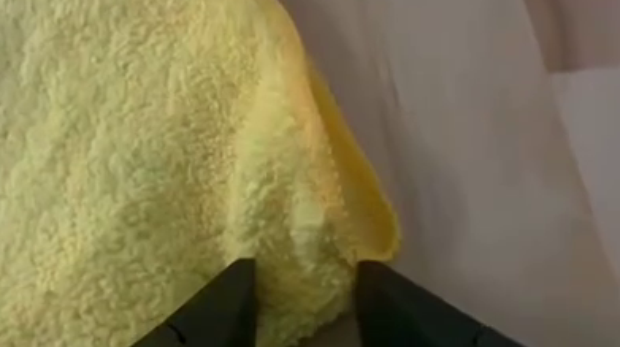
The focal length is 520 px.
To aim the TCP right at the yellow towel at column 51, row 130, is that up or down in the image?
Up.
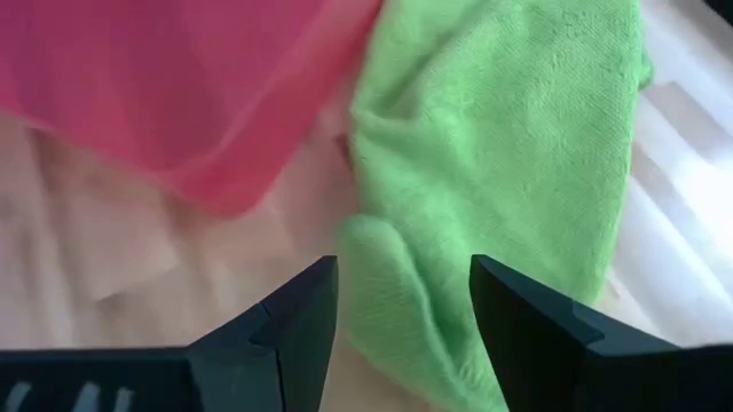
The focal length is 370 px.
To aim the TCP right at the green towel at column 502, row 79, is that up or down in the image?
Up.
